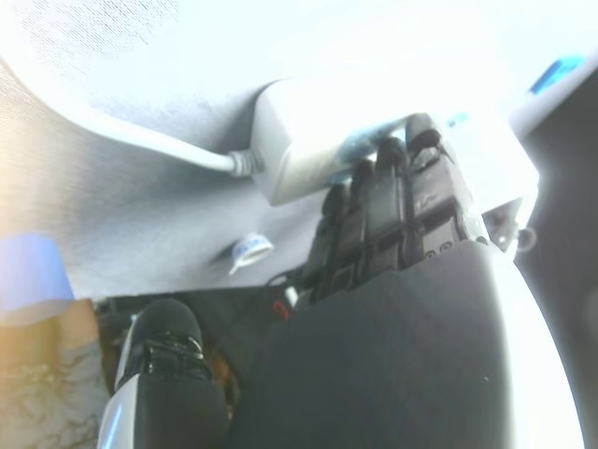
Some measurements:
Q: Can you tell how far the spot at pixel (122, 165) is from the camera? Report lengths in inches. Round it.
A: 6 inches
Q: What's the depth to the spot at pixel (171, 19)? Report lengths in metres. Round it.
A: 0.10 metres
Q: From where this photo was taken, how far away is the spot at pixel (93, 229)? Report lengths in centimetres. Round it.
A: 18 centimetres
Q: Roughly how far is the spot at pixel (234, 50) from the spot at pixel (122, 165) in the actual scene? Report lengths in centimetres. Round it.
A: 8 centimetres
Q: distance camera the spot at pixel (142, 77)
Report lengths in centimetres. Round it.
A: 11 centimetres
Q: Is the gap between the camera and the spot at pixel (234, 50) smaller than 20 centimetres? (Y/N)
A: Y
